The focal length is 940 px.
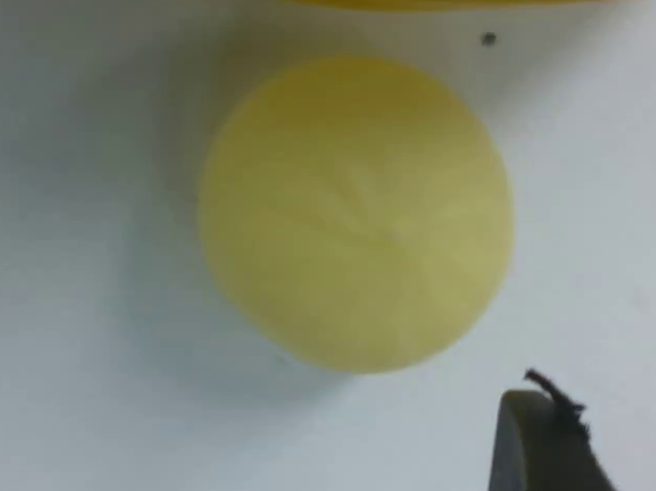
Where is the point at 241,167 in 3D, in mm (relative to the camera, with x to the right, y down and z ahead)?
(-16, -14, 172)

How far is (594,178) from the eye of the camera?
0.19m

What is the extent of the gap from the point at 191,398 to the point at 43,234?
1.73 inches

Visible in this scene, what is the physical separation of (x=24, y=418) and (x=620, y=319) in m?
0.12

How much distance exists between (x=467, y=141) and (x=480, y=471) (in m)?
0.07

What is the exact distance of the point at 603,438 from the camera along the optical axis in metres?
0.20

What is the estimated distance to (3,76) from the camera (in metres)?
0.17

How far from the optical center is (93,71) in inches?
6.65

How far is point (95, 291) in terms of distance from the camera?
0.18 m

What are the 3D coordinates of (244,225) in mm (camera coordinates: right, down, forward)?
(-15, -4, 171)

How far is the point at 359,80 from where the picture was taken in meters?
0.17

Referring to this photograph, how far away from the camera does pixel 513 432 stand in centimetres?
10.7

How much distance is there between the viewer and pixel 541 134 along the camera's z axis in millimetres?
187

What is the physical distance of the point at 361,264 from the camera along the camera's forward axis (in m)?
0.17

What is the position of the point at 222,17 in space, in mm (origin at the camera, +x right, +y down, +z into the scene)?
(-19, -42, 171)

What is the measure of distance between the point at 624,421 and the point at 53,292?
0.12 metres

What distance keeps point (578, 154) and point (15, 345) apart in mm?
117

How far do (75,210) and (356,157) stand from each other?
2.11 inches
